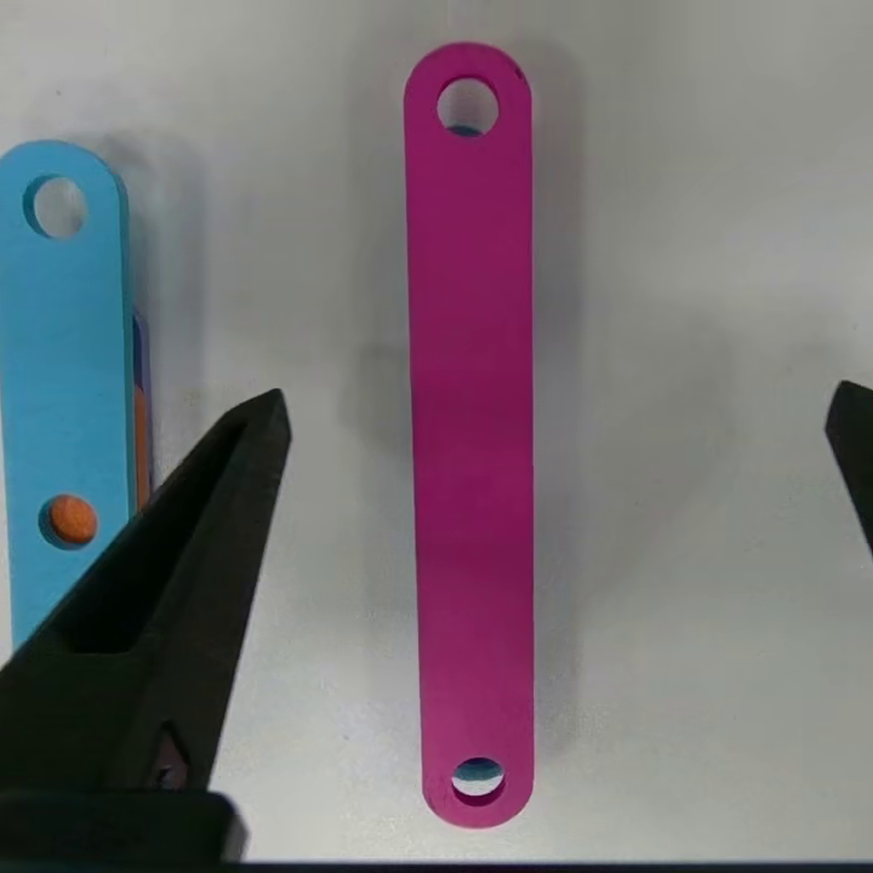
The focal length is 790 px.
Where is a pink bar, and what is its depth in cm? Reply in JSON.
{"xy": [468, 171], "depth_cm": 12.3}
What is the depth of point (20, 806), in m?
0.063
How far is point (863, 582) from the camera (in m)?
0.149
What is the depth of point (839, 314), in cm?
14.1
